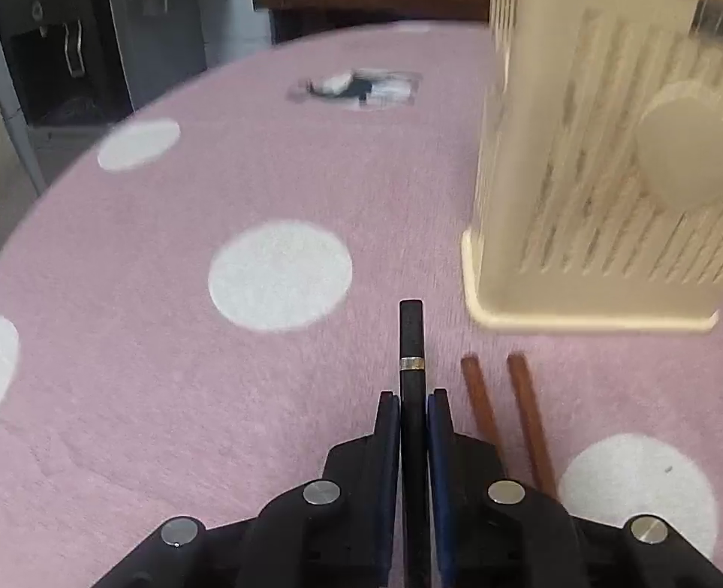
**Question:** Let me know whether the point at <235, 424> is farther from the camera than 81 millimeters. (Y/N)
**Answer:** Y

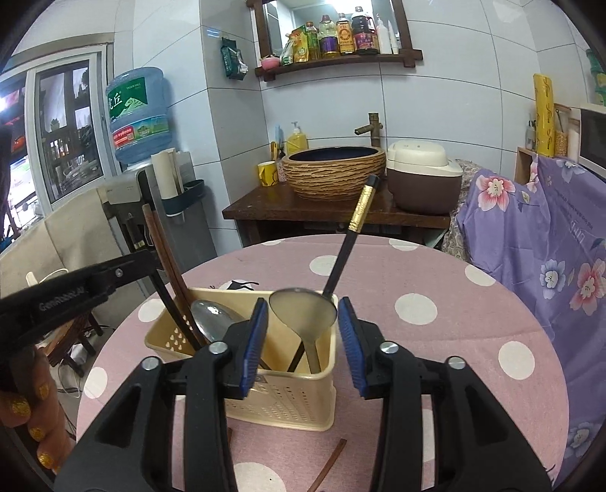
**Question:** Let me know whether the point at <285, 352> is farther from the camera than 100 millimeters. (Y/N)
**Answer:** Y

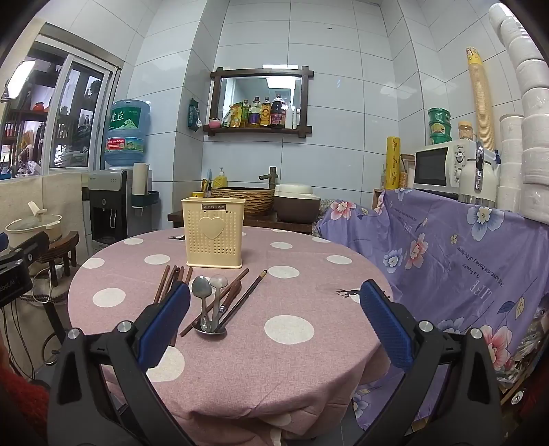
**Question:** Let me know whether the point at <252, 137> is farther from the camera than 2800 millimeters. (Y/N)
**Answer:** N

